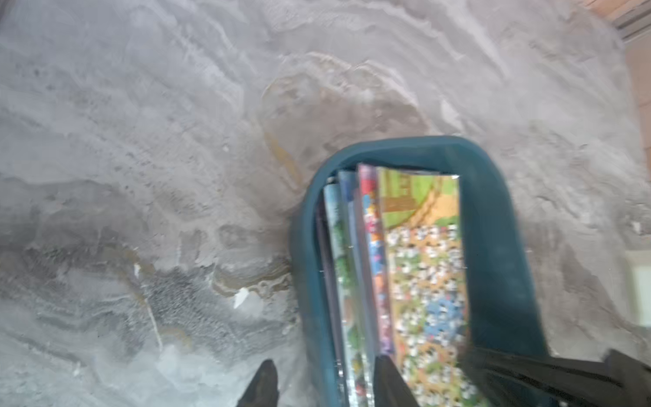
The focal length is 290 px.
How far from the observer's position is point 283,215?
209mm

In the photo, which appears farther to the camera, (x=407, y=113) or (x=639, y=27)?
(x=639, y=27)

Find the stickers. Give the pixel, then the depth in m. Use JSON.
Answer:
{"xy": [350, 254], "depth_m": 0.177}

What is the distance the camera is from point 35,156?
15.9cm

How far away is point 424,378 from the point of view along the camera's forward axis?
18.0cm

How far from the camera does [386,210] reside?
0.599ft

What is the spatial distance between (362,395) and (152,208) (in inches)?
6.40

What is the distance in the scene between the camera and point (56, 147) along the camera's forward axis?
0.164 m

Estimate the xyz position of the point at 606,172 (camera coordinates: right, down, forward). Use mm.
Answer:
(385, -39, 398)

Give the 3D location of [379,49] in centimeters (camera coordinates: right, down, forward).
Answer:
(4.9, -13.2, 26.8)

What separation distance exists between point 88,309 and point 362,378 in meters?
0.157

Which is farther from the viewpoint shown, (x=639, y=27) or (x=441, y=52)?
(x=639, y=27)

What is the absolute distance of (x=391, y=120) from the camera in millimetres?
261

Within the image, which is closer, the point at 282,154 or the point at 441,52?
the point at 282,154

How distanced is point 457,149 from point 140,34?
223 millimetres

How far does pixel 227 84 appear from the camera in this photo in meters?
0.207

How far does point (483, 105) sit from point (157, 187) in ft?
1.043

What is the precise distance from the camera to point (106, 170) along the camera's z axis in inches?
6.74
